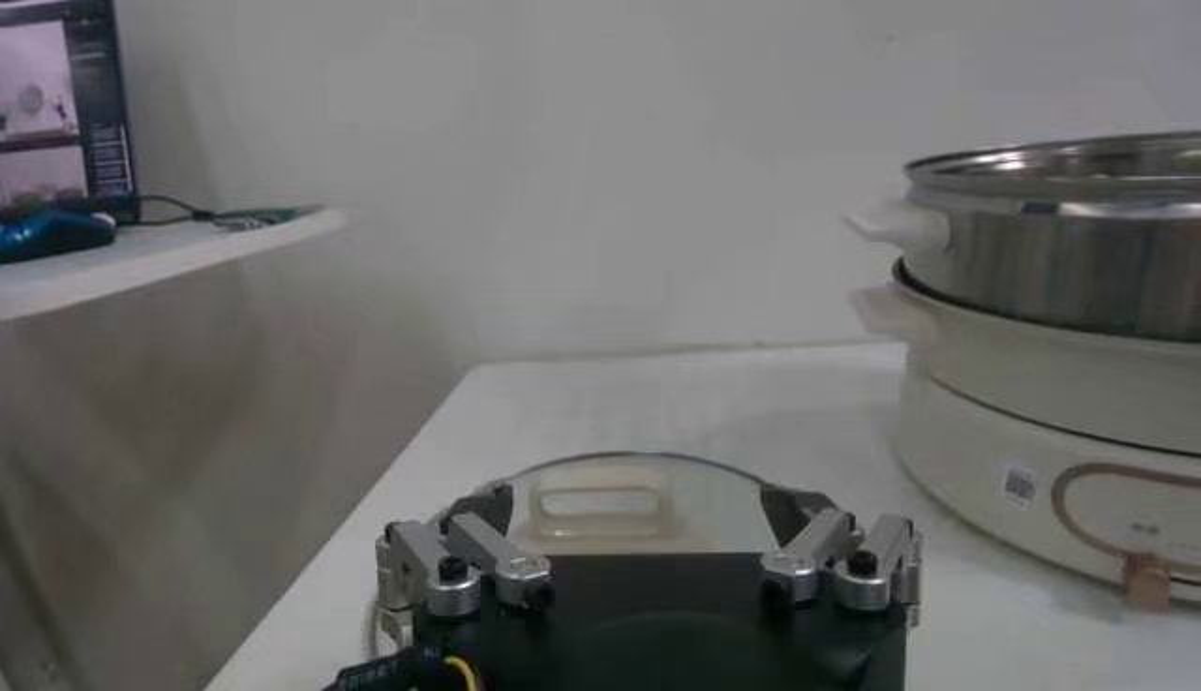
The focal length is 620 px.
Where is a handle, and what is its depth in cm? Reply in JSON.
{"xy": [903, 224], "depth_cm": 37.4}
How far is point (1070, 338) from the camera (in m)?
0.300
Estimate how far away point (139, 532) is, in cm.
93.1
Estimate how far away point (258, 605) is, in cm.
96.0
